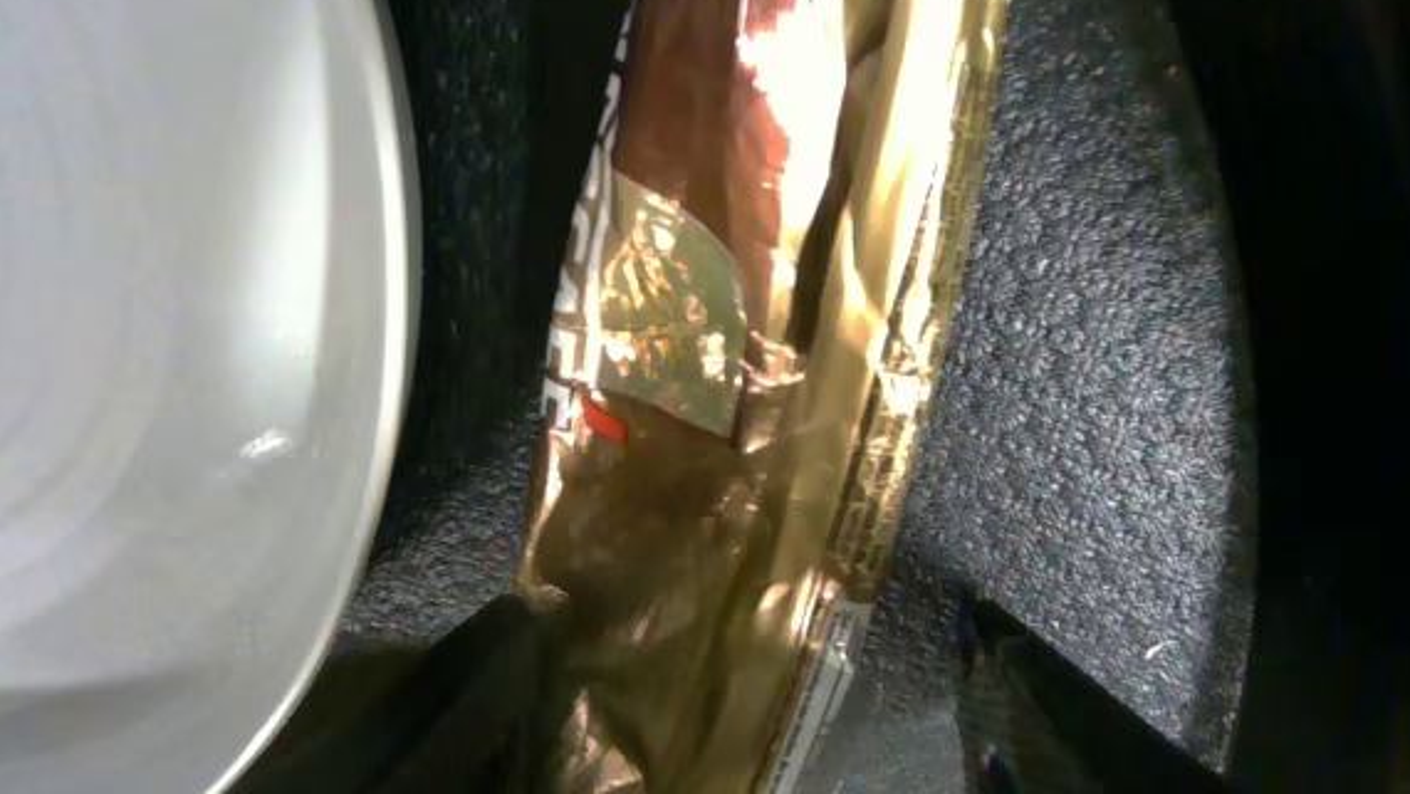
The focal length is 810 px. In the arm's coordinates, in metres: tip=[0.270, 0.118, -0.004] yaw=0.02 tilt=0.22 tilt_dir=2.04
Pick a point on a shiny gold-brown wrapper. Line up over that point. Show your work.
Shiny gold-brown wrapper: pixel (773, 226)
Where the gripper would land: (738, 641)
Offset right in the picture ~ 0.005 m
Offset up in the picture ~ 0.050 m
Picture right, in the arm's axes = (cos(yaw), sin(yaw)) = (cos(0.02), sin(0.02)) = (1.000, 0.020)
Picture up, in the arm's axes = (-sin(yaw), cos(yaw)) = (-0.020, 1.000)
Move = offset right * picture right + offset up * picture up = 0.005 * (1.000, 0.020) + 0.050 * (-0.020, 1.000) = (0.004, 0.050) m
Goal = tip + move = (0.270, 0.118) + (0.004, 0.050) = (0.274, 0.168) m
Length of the move = sqrt(0.004**2 + 0.050**2) = 0.050 m
Lined up before the move (within 0.02 m)? 0.050 >= 0.02, so no
